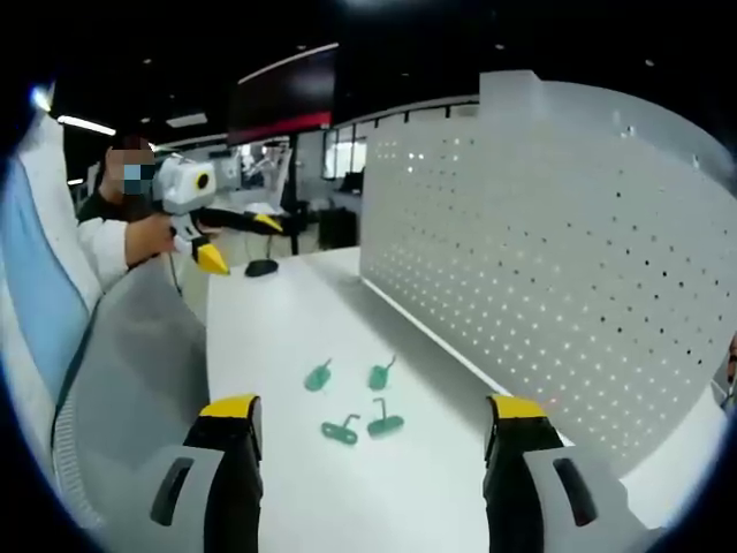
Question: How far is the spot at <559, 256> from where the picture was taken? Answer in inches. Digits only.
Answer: 8.4

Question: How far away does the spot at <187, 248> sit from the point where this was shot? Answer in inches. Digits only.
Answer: 9.6

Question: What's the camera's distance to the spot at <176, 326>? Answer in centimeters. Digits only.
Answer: 31.1

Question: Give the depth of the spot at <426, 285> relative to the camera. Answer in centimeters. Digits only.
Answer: 42.3

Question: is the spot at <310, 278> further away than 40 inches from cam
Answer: No.

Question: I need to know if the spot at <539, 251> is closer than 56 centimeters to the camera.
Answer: Yes.

